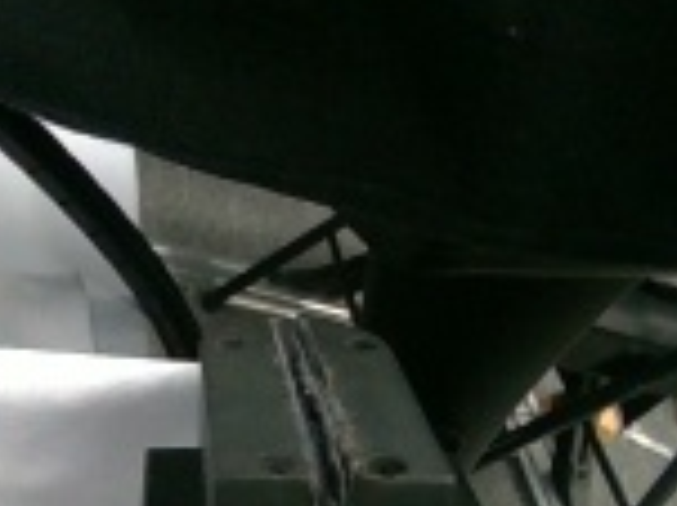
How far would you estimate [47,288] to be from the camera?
0.236m

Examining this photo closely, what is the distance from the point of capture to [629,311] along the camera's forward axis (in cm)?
95.4

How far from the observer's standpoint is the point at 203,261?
137.6cm

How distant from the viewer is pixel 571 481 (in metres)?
1.302

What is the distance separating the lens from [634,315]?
95.2cm

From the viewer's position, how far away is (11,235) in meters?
0.243

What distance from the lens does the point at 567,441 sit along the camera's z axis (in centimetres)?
130.9
